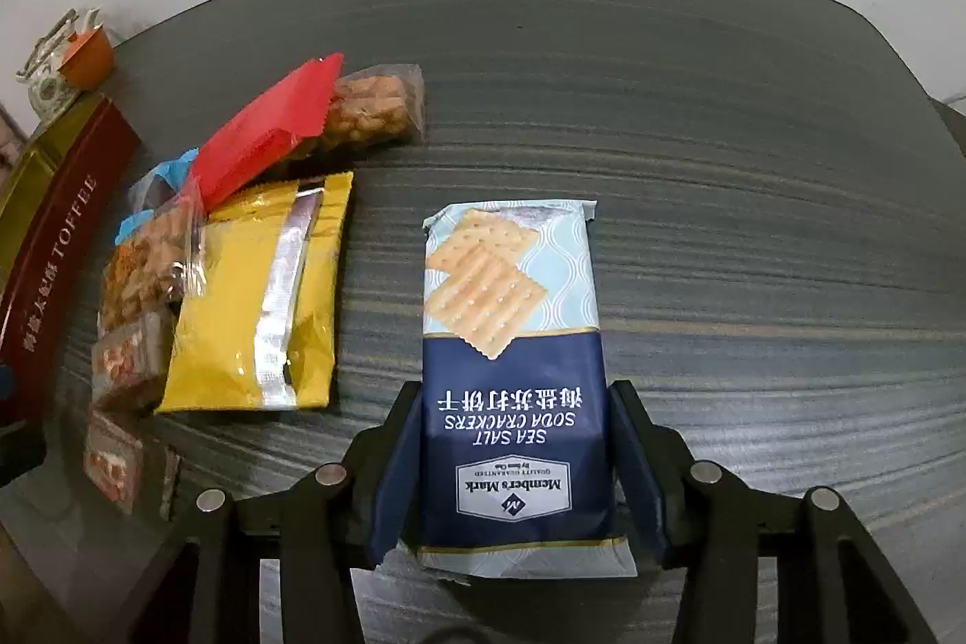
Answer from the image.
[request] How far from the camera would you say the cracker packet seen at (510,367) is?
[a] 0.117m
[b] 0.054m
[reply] a
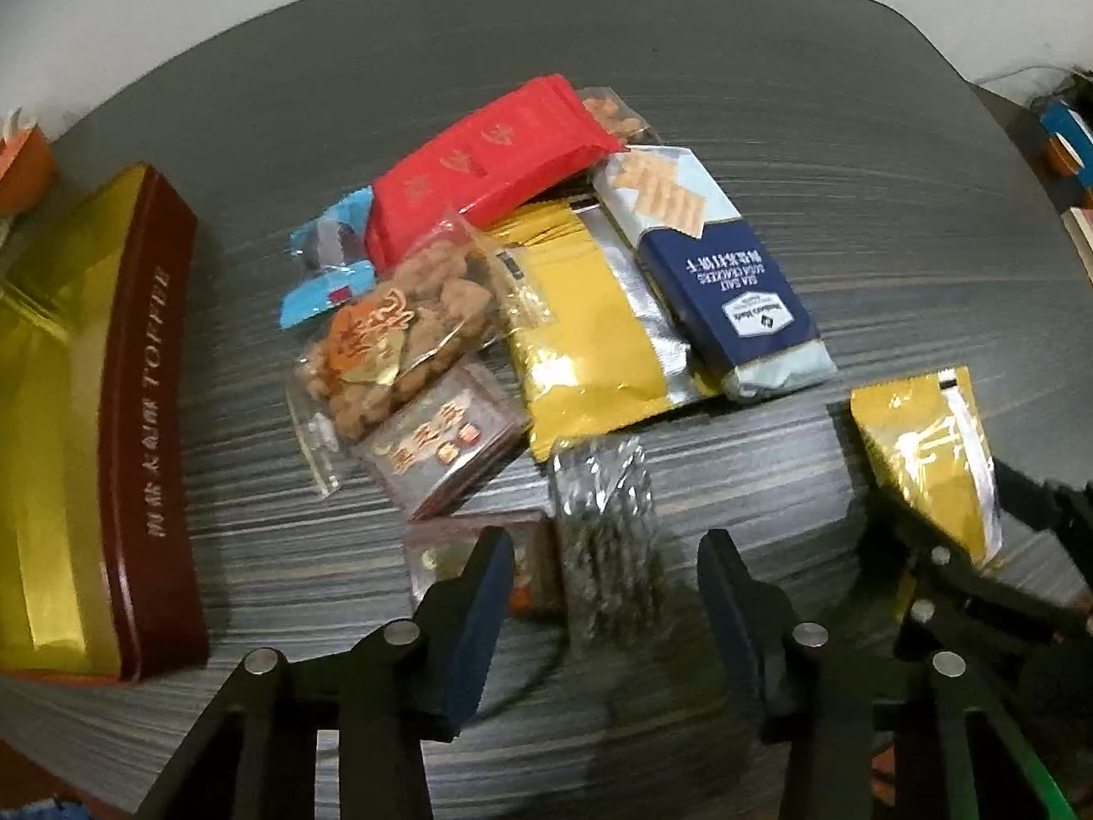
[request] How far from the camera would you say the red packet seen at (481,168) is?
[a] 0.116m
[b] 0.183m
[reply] b
